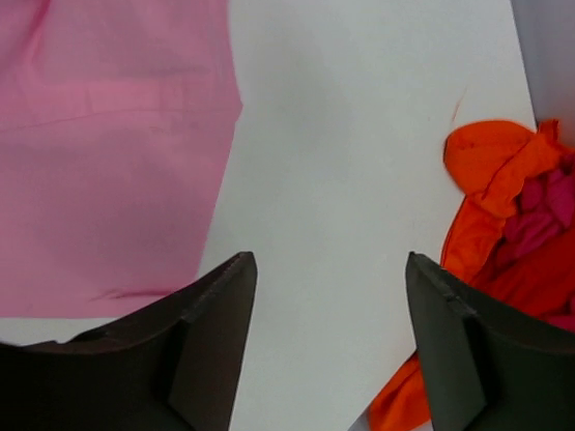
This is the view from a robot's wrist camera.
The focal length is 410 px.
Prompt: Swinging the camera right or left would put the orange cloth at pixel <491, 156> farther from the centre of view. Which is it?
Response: Left.

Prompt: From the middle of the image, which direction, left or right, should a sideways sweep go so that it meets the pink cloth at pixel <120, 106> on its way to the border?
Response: Left.

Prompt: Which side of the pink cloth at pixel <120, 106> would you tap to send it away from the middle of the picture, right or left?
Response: Right.

